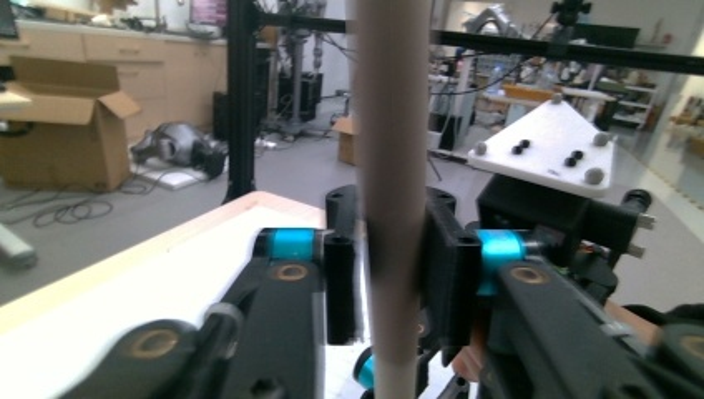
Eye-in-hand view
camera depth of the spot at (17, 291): 1.25 m
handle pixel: (389, 167)
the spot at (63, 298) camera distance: 0.40 m
